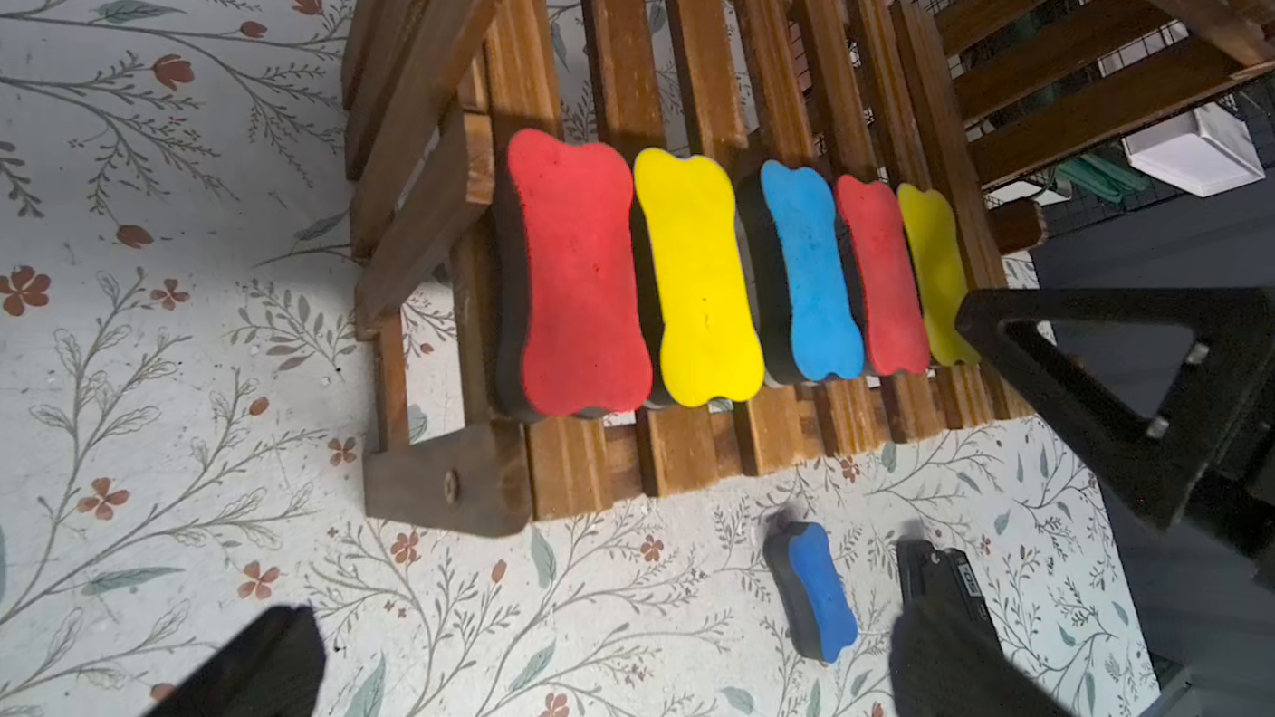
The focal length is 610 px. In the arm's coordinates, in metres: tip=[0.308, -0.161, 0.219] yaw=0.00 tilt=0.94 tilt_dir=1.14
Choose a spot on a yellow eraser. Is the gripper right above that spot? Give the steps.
Yellow eraser: pixel (708, 355)
Spot straight below the gripper: (360, 572)
Error right in the picture ≈ 0.056 m
Error up in the picture ≈ 0.057 m
Picture right, in the arm's axes = (cos(yaw), sin(yaw)) = (cos(0.00), sin(0.00)) = (1.000, 0.000)
Picture up, in the arm's axes = (-sin(yaw), cos(yaw)) = (0.000, 1.000)
Move = error right · picture right + error up · picture up = 0.056 · (1.000, 0.000) + 0.057 · (0.000, 1.000) = (0.056, 0.057) m
Goal = tip + move = (0.308, -0.161) + (0.056, 0.057) = (0.364, -0.104) m
Distance to move = √(0.056² + 0.057²) = 0.080 m
Lined up (within 0.02 m)? 0.080 ≥ 0.02, so no
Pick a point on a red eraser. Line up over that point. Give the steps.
Red eraser: pixel (896, 337)
Spot straight below the gripper: (360, 572)
Error right in the picture ≈ 0.139 m
Error up in the picture ≈ 0.073 m
Picture right, in the arm's axes = (cos(yaw), sin(yaw)) = (cos(0.00), sin(0.00)) = (1.000, 0.000)
Picture up, in the arm's axes = (-sin(yaw), cos(yaw)) = (0.000, 1.000)
Move = error right · picture right + error up · picture up = 0.139 · (1.000, 0.000) + 0.073 · (0.000, 1.000) = (0.139, 0.073) m
Goal = tip + move = (0.308, -0.161) + (0.139, 0.073) = (0.447, -0.088) m
Distance to move = √(0.139² + 0.073²) = 0.157 m
Lined up before the move (within 0.02 m)? 0.157 ≥ 0.02, so no
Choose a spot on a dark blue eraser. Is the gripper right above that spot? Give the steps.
Dark blue eraser: pixel (799, 548)
Spot straight below the gripper: (360, 572)
Error right in the picture ≈ 0.239 m
Error up in the picture ≈ 0.006 m
Picture right, in the arm's axes = (cos(yaw), sin(yaw)) = (cos(0.00), sin(0.00)) = (1.000, 0.000)
Picture up, in the arm's axes = (-sin(yaw), cos(yaw)) = (0.000, 1.000)
Move = error right · picture right + error up · picture up = 0.239 · (1.000, 0.000) + 0.006 · (0.000, 1.000) = (0.239, 0.006) m
Goal = tip + move = (0.308, -0.161) + (0.239, 0.006) = (0.547, -0.155) m
Distance to move = √(0.239² + 0.006²) = 0.239 m
Lined up (within 0.02 m)? 0.239 ≥ 0.02, so no
